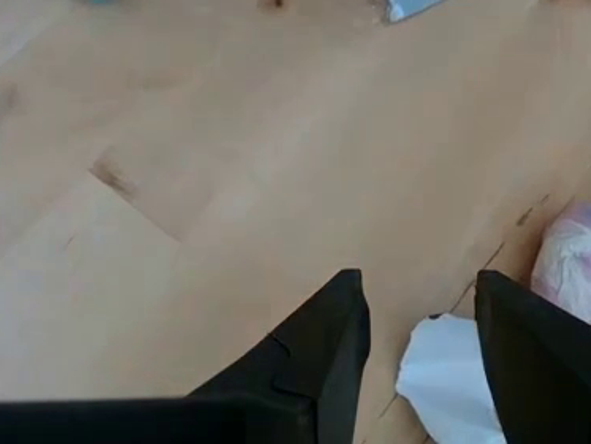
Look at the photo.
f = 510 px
The distance between the lens and the spot at [498, 378] is 0.087 m.
Along the camera's viewing axis, the spot at [377, 70] is 0.214 m out.
In camera coordinates, the spot at [75, 15] has a depth of 0.196 m.
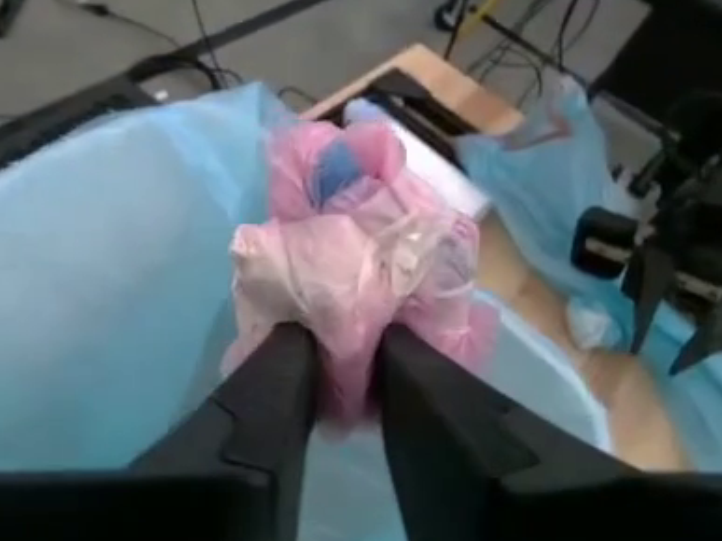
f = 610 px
The distance between the lens and the spot at [273, 60] is 2.090 m.
Along the camera's viewing axis, the spot at [342, 51] is 2.240 m out.
In camera coordinates, the spot at [241, 125] has a depth of 0.232 m.
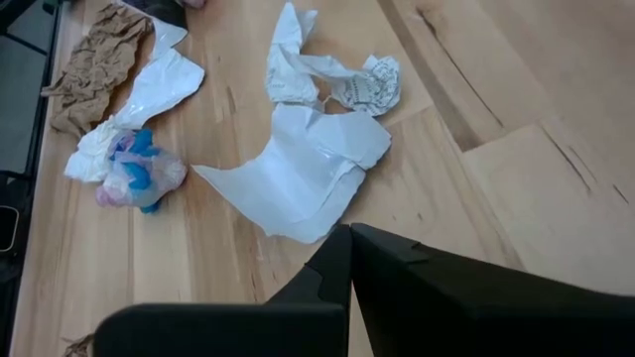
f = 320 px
The distance between the lens and the spot at [168, 54] is 0.275 m.
Along the camera's viewing axis, the spot at [267, 238] is 0.186 m out.
In camera coordinates, the spot at [113, 146] has a depth of 0.211 m.
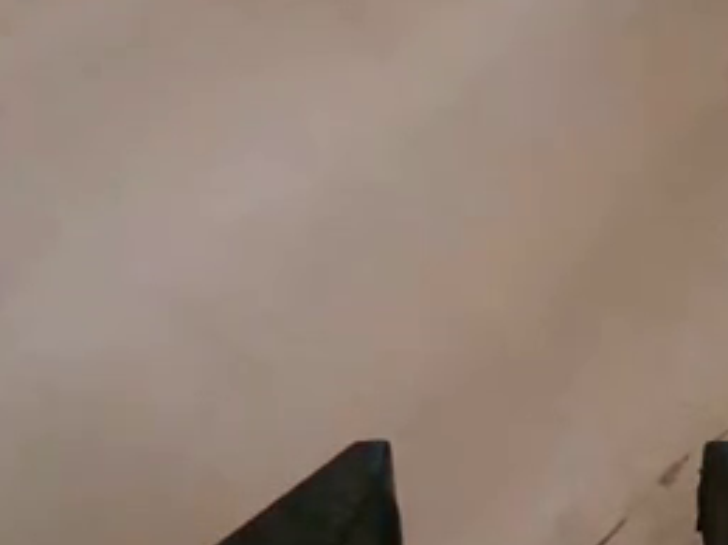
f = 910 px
The distance between the lens and the spot at [375, 518] is 0.088 m.
Along the camera's viewing axis, the spot at [43, 445] is 0.152 m out.
In camera coordinates, the spot at [482, 169] has a depth of 0.186 m.
